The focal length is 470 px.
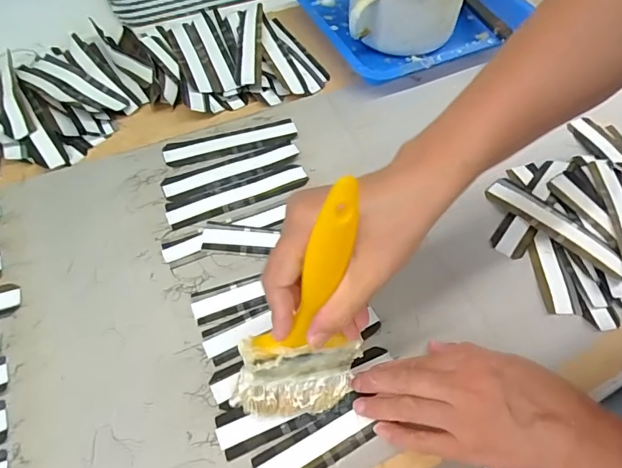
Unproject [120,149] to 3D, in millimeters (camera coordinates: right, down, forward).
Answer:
(-199, -88, 488)

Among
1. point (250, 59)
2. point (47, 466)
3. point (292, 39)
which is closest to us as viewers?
point (47, 466)

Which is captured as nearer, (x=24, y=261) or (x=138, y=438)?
(x=138, y=438)

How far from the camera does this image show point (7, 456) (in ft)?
1.042

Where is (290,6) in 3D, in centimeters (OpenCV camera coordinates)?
(-2.8, -30.9, 63.4)

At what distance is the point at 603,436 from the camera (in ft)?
0.907

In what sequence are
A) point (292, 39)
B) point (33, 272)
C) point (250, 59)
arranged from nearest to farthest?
1. point (33, 272)
2. point (250, 59)
3. point (292, 39)

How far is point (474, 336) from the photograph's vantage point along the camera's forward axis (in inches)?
15.21

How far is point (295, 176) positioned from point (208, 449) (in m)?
0.262

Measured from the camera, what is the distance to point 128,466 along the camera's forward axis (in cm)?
31.7

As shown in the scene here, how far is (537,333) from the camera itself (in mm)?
388

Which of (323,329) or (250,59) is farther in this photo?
(250,59)

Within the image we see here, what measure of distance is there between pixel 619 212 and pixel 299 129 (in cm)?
32.4

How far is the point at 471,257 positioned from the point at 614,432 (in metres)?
0.181

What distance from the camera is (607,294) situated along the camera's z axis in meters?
0.405

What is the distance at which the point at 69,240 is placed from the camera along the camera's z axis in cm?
41.8

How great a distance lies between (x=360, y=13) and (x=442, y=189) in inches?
13.56

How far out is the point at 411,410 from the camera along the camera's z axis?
1.017 ft

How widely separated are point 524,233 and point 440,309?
0.118 metres

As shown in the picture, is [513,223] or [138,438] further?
[513,223]

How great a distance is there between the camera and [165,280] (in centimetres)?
40.2

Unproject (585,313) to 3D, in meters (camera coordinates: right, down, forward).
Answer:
(0.235, 0.068, 0.398)

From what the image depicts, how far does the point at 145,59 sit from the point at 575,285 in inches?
19.82
